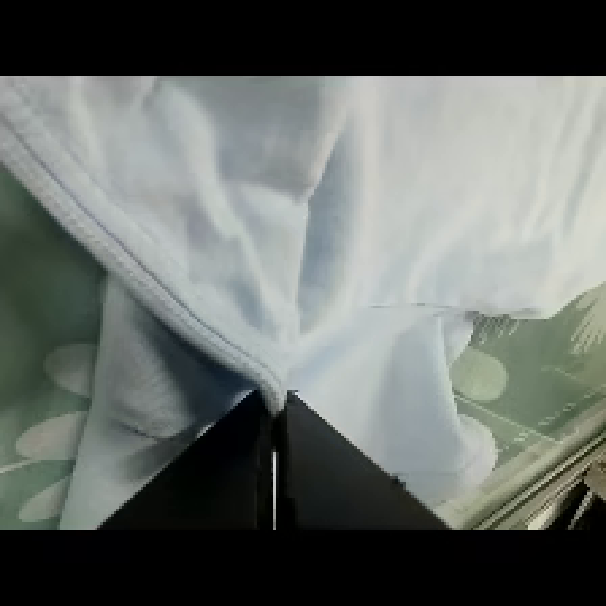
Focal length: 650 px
The estimated depth of the point at column 553, row 380 from the camera is 39.8cm.
Relative to the camera, the point at column 534, row 431 sits at a depth of 42.1cm.
From the look of it, the point at column 496, row 261 is 24.5cm from the camera.
The point at column 339, row 204 appears at a camera distance of 17.0cm.
From the point at column 553, row 380 to the point at column 101, row 417 it is 32.1cm.
The point at column 101, row 114 sits 12.2cm from the camera.
From where the picture was taken, the point at column 101, row 417 is about 15.5cm away.
